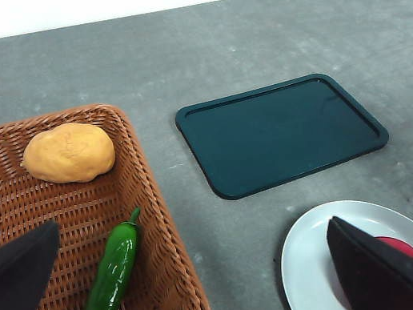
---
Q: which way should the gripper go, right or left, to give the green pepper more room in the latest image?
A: Right.
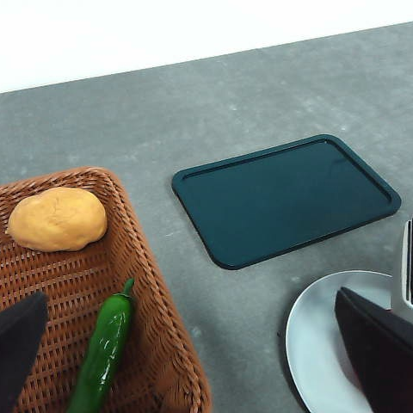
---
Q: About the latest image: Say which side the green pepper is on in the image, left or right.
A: Left.
